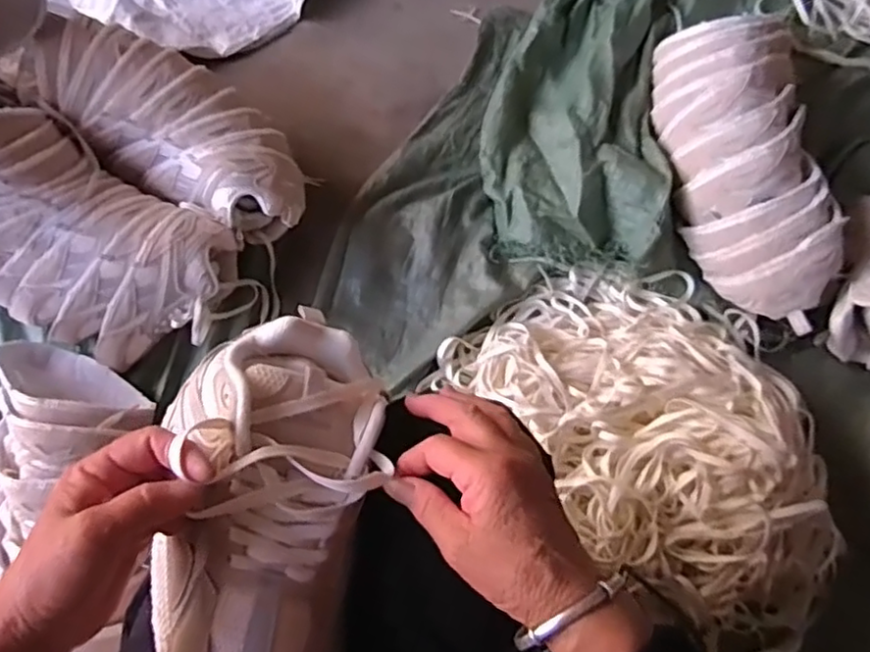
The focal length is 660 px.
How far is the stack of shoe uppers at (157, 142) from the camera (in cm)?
84.8
